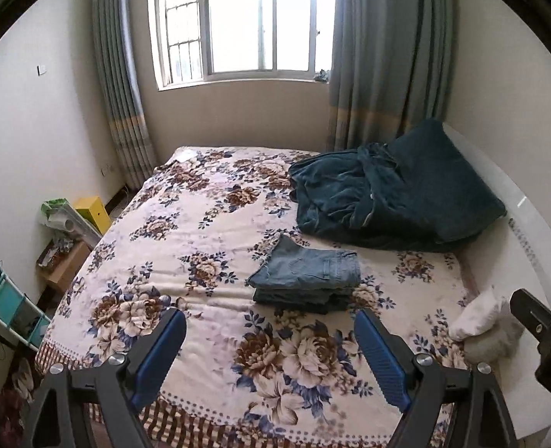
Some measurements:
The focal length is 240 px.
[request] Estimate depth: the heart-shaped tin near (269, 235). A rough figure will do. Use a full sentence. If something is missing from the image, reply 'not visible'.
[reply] not visible
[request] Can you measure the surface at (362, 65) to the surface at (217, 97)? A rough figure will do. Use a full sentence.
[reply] The surface at (362, 65) and the surface at (217, 97) are 104cm apart.
